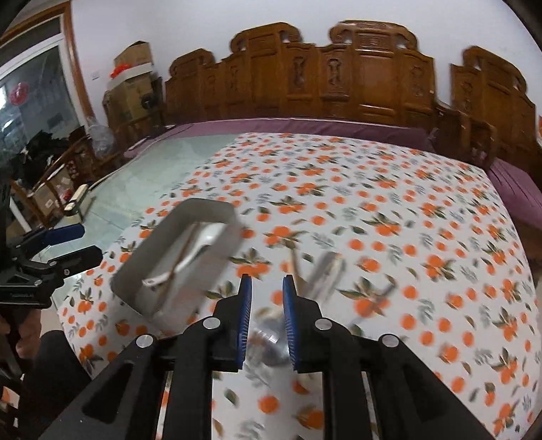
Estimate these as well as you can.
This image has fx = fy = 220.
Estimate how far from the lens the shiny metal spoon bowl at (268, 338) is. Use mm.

220

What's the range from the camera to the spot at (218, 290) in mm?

280

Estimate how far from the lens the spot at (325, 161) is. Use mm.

510

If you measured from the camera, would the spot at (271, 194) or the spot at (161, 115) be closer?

spot at (271, 194)

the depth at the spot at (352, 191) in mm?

406

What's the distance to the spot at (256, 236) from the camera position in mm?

350

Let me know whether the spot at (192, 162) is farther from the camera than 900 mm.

no

